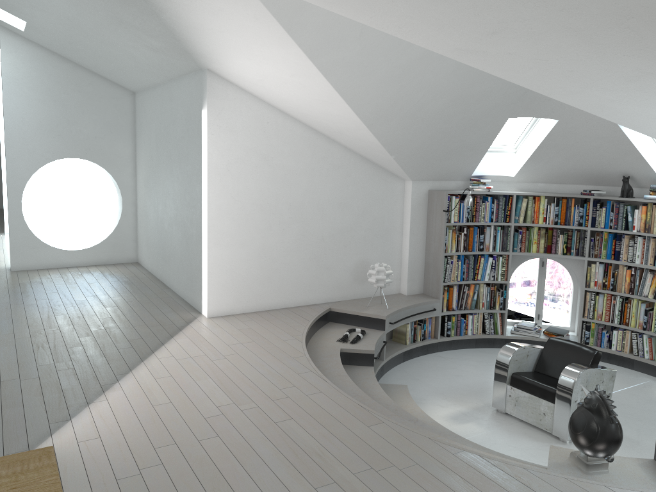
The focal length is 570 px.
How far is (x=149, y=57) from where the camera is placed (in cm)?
625

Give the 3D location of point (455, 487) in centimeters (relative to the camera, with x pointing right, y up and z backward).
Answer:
(70, -142, -311)

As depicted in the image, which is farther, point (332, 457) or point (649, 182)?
point (649, 182)

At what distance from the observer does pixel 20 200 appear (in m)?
8.02

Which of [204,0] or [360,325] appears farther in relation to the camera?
[360,325]

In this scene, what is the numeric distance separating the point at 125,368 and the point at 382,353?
9.51 feet

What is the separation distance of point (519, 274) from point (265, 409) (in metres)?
20.1

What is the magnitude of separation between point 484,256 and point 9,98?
6.76 metres

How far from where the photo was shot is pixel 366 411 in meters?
4.00

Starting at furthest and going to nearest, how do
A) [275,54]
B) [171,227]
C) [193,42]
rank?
[171,227]
[193,42]
[275,54]

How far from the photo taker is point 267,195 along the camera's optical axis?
20.6 feet

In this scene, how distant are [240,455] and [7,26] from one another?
22.6ft

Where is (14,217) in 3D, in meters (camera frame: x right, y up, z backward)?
(-4.43, 0.16, -8.01)

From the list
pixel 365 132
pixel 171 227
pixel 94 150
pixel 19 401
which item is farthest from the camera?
pixel 94 150

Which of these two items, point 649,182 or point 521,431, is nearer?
point 521,431

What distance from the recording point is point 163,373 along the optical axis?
4582 mm

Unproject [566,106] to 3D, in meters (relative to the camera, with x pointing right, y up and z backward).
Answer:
(2.53, 1.31, -6.03)

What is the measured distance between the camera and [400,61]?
4742 millimetres

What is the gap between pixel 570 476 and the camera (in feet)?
10.7

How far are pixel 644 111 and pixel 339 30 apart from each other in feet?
6.98

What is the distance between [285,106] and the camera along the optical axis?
6001mm

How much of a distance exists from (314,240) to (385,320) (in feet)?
4.08

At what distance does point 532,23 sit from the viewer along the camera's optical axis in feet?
9.07
